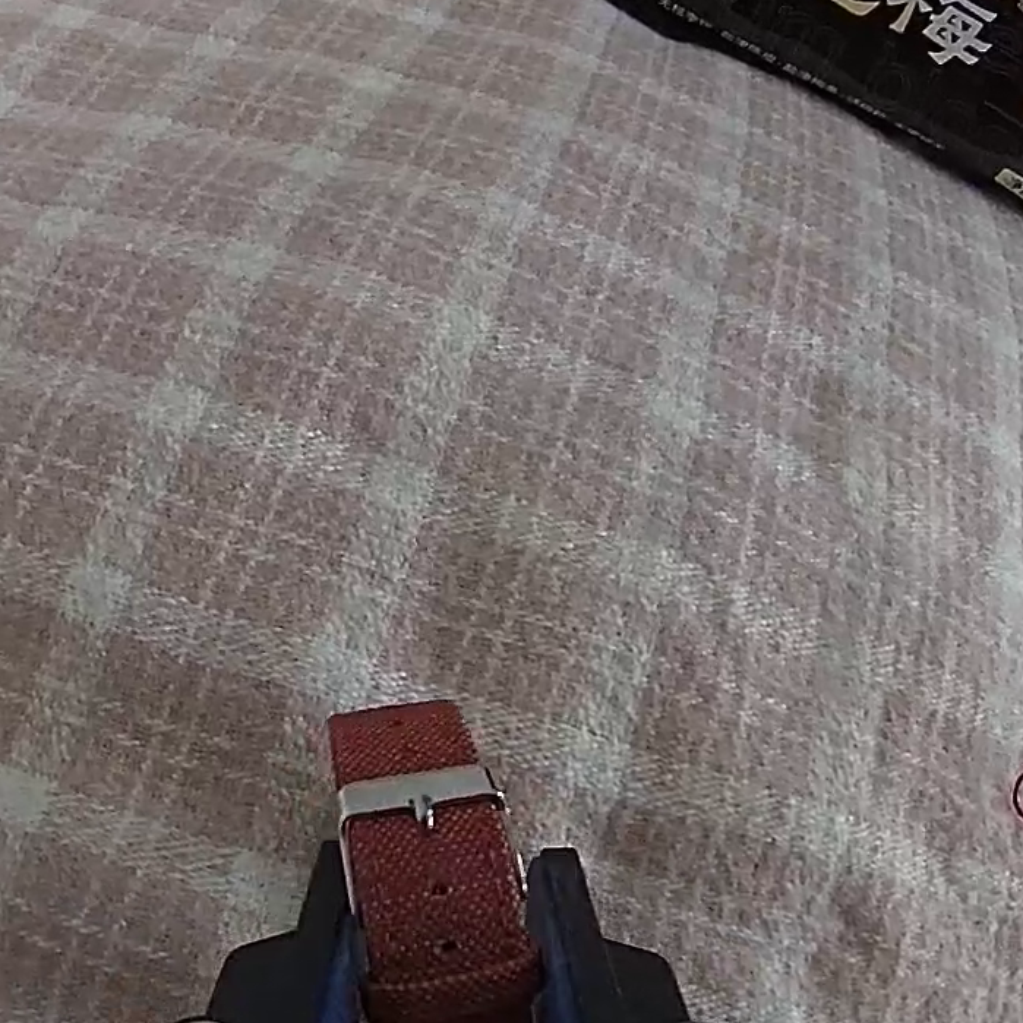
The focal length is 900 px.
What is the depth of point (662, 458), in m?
0.182
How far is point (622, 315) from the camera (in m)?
0.193
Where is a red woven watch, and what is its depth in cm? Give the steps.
Pixel: (431, 878)
Edge pixels: (361, 940), (525, 918)
Size in the image = √((525 - 361)² + (940 - 918)²) = 165 px
Real size ≈ 1.9 cm
Distance = focal length · real size / size in the image = 900 · 1.9 / 165 = 10.4 cm
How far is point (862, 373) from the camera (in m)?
0.204
